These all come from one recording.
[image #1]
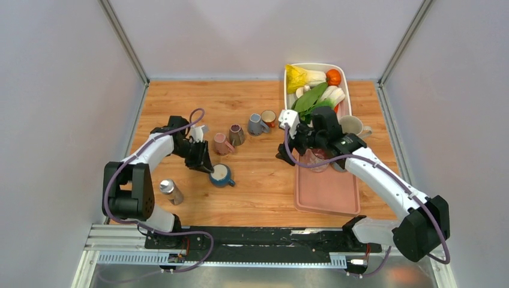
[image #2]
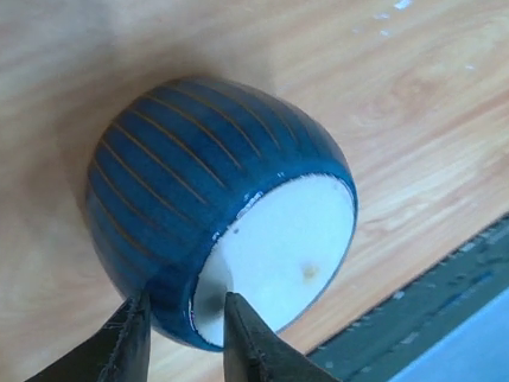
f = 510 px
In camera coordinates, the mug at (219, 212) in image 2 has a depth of 12.9 centimetres.
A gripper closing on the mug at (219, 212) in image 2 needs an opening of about 7.5 centimetres.
